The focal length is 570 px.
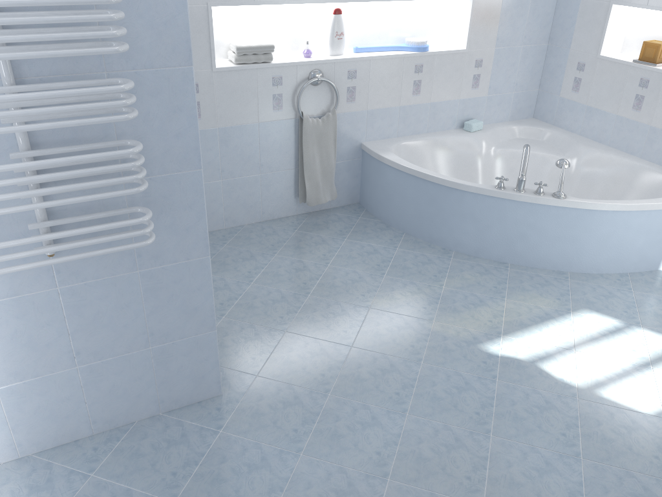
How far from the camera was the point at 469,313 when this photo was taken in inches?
116

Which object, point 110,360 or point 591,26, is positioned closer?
point 110,360

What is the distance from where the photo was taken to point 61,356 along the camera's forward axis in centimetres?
198

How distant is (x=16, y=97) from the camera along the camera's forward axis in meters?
1.44

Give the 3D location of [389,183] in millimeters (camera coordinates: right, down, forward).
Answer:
(376, -417, 3682)

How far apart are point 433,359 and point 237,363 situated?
889 millimetres

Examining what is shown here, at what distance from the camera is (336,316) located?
290 centimetres

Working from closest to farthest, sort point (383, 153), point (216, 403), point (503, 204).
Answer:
point (216, 403)
point (503, 204)
point (383, 153)

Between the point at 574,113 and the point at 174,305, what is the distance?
3318 millimetres

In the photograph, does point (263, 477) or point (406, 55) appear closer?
point (263, 477)

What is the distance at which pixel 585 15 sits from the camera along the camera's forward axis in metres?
3.90

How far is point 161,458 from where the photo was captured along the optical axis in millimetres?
2100

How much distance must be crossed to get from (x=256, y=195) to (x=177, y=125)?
74.3 inches

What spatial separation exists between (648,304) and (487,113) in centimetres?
185

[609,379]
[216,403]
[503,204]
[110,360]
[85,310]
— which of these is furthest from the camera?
[503,204]

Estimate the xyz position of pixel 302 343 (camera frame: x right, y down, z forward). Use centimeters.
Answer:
(-13, 45, 270)

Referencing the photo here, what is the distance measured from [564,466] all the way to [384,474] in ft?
2.19

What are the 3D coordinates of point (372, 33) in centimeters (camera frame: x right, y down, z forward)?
(27, -140, 375)

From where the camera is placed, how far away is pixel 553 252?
3296mm

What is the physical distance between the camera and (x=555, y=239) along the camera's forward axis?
10.7ft

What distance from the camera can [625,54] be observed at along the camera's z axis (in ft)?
12.8

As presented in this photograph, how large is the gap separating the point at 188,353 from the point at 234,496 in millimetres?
554
